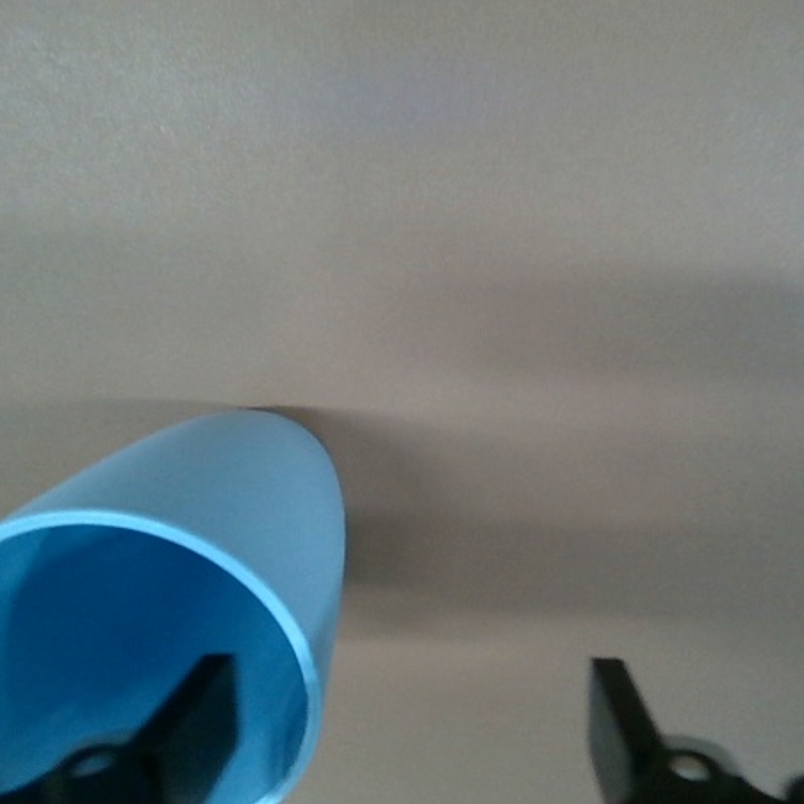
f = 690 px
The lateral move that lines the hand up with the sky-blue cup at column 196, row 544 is 0.04 meters left.
